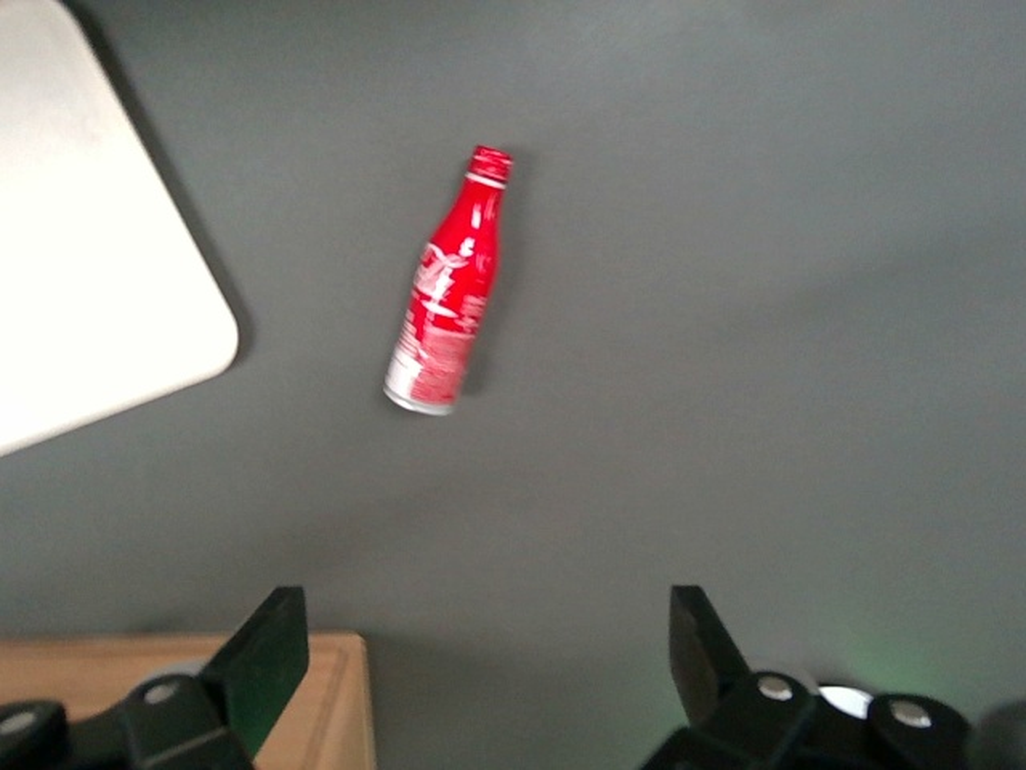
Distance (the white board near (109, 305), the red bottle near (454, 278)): 25 cm.
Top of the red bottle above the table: 4 cm.
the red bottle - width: 5 cm.
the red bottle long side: 19 cm.
